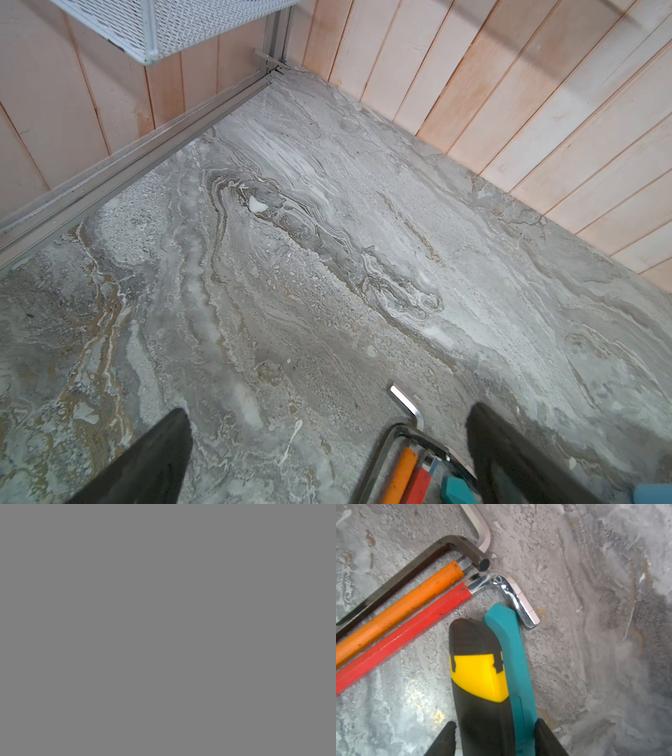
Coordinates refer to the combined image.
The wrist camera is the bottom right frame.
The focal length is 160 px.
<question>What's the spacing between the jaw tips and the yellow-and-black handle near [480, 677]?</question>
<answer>1.4 inches</answer>
